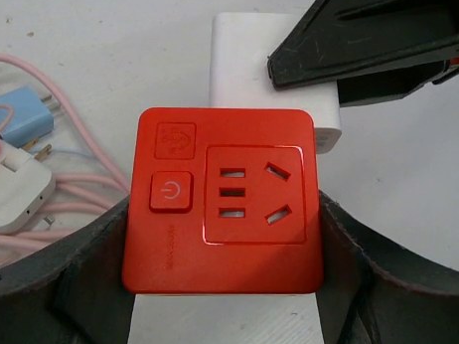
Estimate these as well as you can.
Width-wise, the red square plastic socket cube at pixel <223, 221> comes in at 2.2 inches.
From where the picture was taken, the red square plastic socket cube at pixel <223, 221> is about 4.5 inches away.
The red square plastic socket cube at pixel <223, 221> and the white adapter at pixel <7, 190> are 8.9 inches apart.
